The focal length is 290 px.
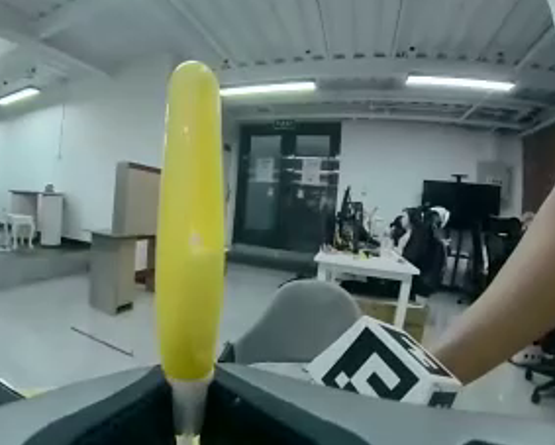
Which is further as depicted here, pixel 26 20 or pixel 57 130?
pixel 57 130

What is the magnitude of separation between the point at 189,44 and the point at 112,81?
118.4cm

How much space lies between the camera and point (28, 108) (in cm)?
351.8

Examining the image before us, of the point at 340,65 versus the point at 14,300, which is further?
the point at 340,65

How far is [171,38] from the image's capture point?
9.558 feet

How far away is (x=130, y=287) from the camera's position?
7.813ft

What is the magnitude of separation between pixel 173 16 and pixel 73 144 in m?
2.301

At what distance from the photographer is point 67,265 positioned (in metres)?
2.908

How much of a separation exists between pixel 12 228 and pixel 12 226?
0.026 m

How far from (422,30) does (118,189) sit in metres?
3.344

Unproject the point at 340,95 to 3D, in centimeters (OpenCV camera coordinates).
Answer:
(98.3, -184.5, 433.6)

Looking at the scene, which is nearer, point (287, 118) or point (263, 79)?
point (263, 79)

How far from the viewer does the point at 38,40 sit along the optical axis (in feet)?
6.814

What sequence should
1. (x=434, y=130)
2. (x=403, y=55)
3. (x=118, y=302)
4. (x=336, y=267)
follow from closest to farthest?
(x=336, y=267) < (x=118, y=302) < (x=403, y=55) < (x=434, y=130)

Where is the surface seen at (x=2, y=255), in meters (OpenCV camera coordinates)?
(-2.873, 0.377, 2.248)

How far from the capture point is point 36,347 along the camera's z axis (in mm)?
1410

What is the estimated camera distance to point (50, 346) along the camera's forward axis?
1498mm

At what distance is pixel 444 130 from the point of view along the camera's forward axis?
196.17 inches

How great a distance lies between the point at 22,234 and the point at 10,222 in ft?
0.739

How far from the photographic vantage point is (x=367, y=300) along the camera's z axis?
6.491 feet

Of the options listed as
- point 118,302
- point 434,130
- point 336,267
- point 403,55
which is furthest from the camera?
point 434,130

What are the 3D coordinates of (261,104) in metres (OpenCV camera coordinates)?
(-0.194, -1.955, 4.826)

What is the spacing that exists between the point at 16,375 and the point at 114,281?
1.154 meters
